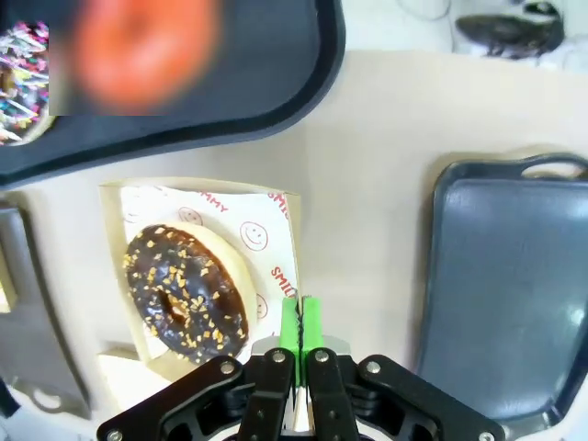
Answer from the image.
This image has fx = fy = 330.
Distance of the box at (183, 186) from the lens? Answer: Depth: 6.6 inches.
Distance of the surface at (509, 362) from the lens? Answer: Depth: 13.1 inches.
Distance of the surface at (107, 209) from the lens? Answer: Depth: 7.3 inches.
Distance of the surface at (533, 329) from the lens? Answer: Depth: 12.5 inches.
